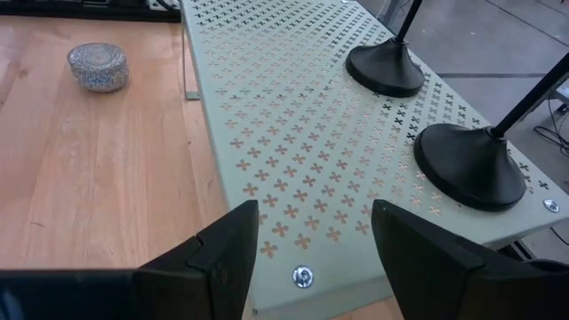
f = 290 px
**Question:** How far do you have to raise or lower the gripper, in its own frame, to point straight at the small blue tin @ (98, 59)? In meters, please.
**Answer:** The up/down offset of the small blue tin @ (98, 59) from the tool axis, in the gripper's own frame, is 0.051 meters up.

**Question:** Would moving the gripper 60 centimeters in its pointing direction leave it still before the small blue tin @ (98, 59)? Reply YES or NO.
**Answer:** NO

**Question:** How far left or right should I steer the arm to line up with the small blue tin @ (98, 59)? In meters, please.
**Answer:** The left/right gap between the gripper fingers and the small blue tin @ (98, 59) measures 0.240 meters left.

